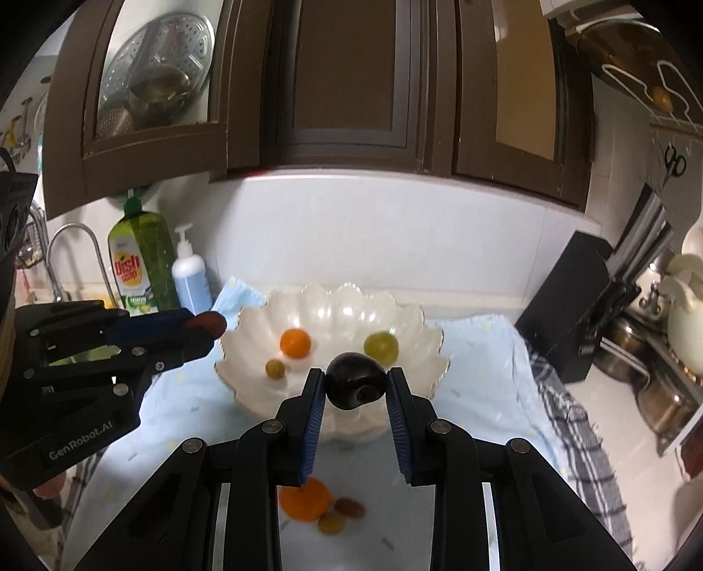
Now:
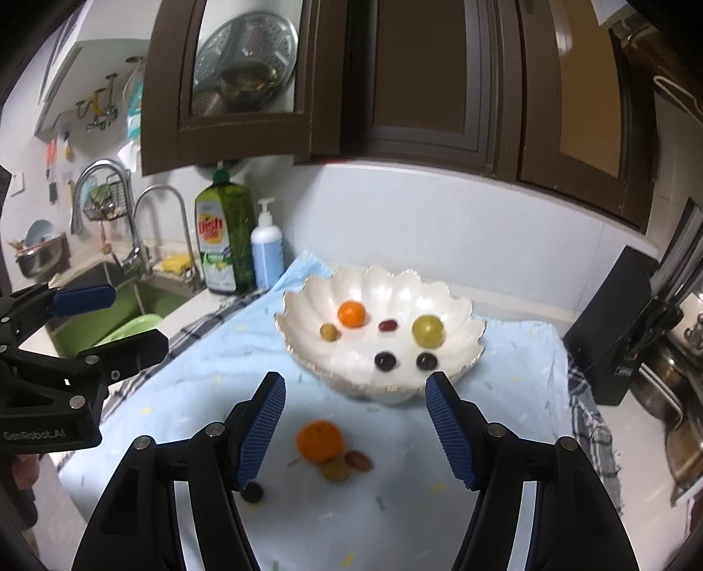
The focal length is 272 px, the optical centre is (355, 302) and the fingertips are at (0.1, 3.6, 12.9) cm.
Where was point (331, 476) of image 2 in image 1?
[327, 529]
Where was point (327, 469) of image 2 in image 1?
[320, 524]
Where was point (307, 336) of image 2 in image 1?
[253, 377]
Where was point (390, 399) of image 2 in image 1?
[360, 432]
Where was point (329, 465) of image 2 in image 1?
[322, 519]
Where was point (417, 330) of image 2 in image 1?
[370, 350]
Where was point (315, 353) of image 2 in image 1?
[266, 395]
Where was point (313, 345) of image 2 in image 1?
[262, 386]
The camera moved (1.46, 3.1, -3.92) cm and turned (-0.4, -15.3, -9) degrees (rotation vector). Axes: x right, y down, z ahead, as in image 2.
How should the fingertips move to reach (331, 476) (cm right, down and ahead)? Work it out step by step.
Same point in image 1: (327, 529)
Lens distortion: too large to triangulate
Estimated depth ≈ 21.4 cm
Right of the camera ≈ -2.2 cm
Down from the camera ≈ 16.2 cm
From the fingertips = (right, down, depth) - fingertips = (-2.2, 16.2, 21.4) - (0.1, 3.6, 12.9) = (-2.3, 12.6, 8.5) cm
Between the fingers? no
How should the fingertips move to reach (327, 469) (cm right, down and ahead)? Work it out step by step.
Same point in image 1: (320, 524)
Lens distortion: too large to triangulate
Estimated depth ≈ 21.8 cm
Right of the camera ≈ -2.6 cm
Down from the camera ≈ 15.7 cm
From the fingertips = (right, down, depth) - fingertips = (-2.6, 15.7, 21.8) - (0.1, 3.6, 12.9) = (-2.7, 12.1, 8.9) cm
Between the fingers? no
